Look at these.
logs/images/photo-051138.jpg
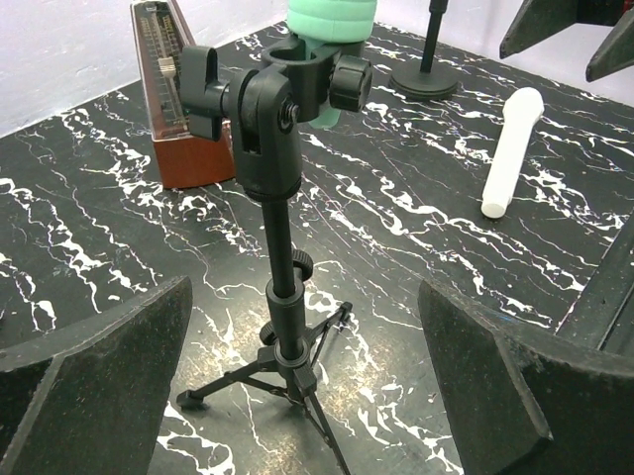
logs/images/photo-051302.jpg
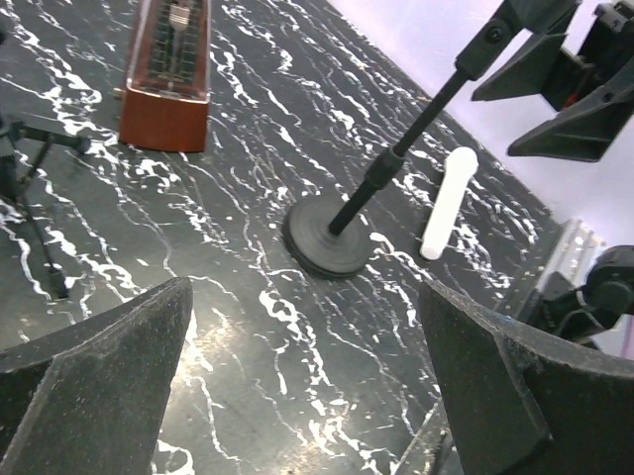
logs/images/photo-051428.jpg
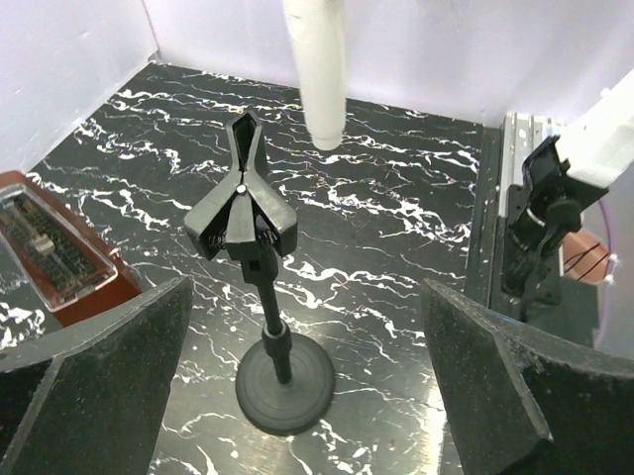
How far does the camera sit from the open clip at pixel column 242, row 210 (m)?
0.179 meters
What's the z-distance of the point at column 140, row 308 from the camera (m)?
0.107 meters
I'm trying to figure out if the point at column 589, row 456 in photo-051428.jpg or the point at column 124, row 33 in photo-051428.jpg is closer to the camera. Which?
the point at column 589, row 456 in photo-051428.jpg
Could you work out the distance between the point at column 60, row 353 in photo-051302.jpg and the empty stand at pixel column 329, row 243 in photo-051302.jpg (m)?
0.367 meters
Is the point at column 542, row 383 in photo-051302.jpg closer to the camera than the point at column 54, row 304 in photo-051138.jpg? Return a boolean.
true
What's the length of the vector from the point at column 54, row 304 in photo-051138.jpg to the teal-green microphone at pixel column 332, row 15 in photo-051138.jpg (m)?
0.384 meters
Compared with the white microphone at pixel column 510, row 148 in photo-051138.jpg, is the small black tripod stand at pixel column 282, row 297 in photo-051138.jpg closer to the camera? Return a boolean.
true
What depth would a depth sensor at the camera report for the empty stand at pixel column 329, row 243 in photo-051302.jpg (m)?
0.435 meters
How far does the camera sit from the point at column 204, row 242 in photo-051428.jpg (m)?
0.178 meters
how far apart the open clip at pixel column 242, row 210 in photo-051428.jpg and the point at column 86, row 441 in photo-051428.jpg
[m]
0.115 meters
